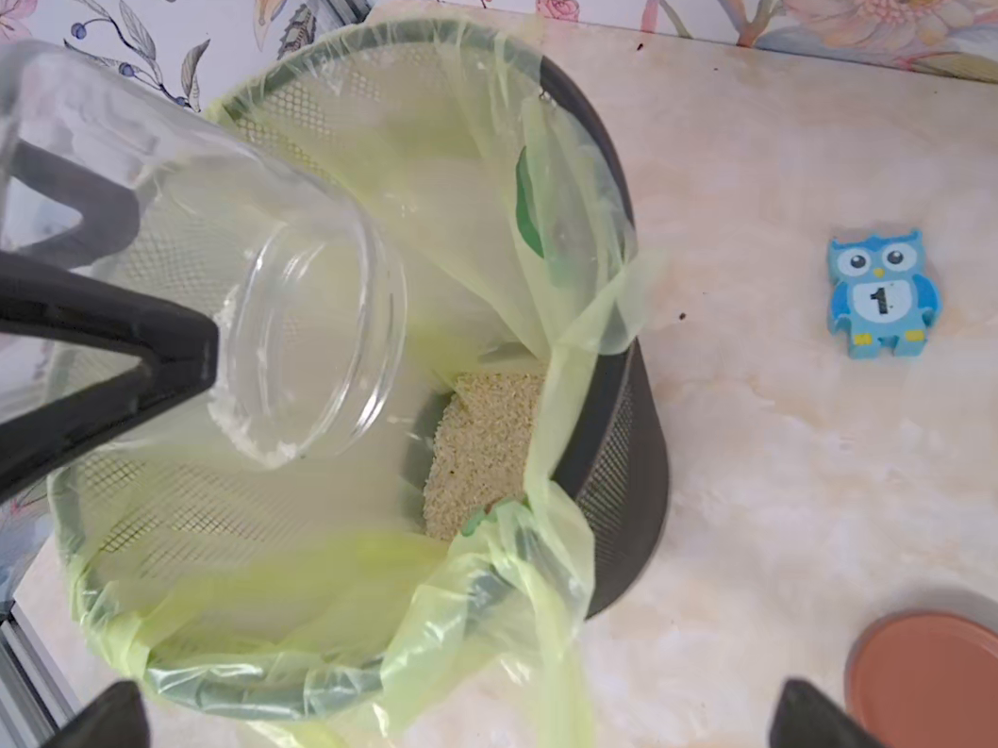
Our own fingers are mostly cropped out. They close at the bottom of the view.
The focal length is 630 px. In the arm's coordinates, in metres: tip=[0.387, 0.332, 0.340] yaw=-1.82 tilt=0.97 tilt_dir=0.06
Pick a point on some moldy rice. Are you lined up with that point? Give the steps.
Moldy rice: pixel (479, 453)
Going straight down, the gripper lands at: (684, 700)
Error right in the image ≈ -0.109 m
Error up in the image ≈ 0.139 m
Image right, in the arm's axes = (cos(yaw), sin(yaw)) = (cos(-1.82), sin(-1.82)) = (-0.247, -0.969)
Image up, in the arm's axes = (-sin(yaw), cos(yaw)) = (0.969, -0.247)
Move = error right · image right + error up · image up = -0.109 · (-0.247, -0.969) + 0.139 · (0.969, -0.247) = (0.162, 0.071) m
Target = tip + move = (0.387, 0.332) + (0.162, 0.071) = (0.549, 0.403) m
Distance to move = √(0.162² + 0.071²) = 0.177 m
Lined up (within 0.02 m)? 0.177 ≥ 0.02, so no
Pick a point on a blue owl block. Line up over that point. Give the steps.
Blue owl block: pixel (883, 295)
Going straight down, the gripper lands at: (684, 700)
Error right in the image ≈ 0.142 m
Error up in the image ≈ 0.201 m
Image right, in the arm's axes = (cos(yaw), sin(yaw)) = (cos(-1.82), sin(-1.82)) = (-0.247, -0.969)
Image up, in the arm's axes = (-sin(yaw), cos(yaw)) = (0.969, -0.247)
Move = error right · image right + error up · image up = 0.142 · (-0.247, -0.969) + 0.201 · (0.969, -0.247) = (0.160, -0.187) m
Target = tip + move = (0.387, 0.332) + (0.160, -0.187) = (0.547, 0.145) m
Distance to move = √(0.160² + (-0.187)²) = 0.246 m
Lined up to begin with (within 0.02 m)? 0.246 ≥ 0.02, so no
